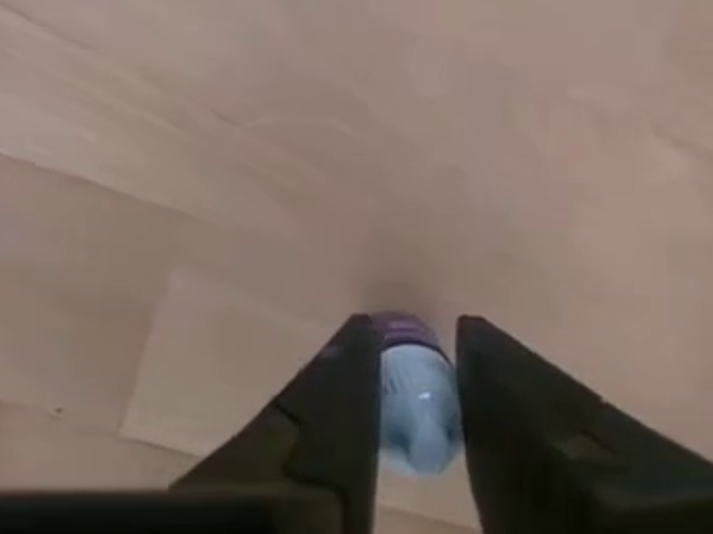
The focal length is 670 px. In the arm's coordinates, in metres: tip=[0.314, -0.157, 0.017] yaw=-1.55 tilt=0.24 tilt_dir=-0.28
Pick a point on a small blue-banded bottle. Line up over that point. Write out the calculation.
Small blue-banded bottle: pixel (420, 399)
Going straight down, the gripper lands at: (432, 352)
Error right in the picture ≈ -0.004 m
Error up in the picture ≈ -0.001 m
Picture right, in the arm's axes = (cos(yaw), sin(yaw)) = (cos(-1.55), sin(-1.55)) = (0.021, -1.000)
Picture up, in the arm's axes = (-sin(yaw), cos(yaw)) = (1.000, 0.021)
Move = error right × picture right + error up × picture up = -0.004 × (0.021, -1.000) + (-0.001) × (1.000, 0.021) = (-0.001, 0.004) m
Goal = tip + move = (0.314, -0.157) + (-0.001, 0.004) = (0.313, -0.153) m
Distance to move = √((-0.001)² + 0.004²) = 0.004 m
Lined up before the move (within 0.02 m)? 0.004 < 0.02, so yes
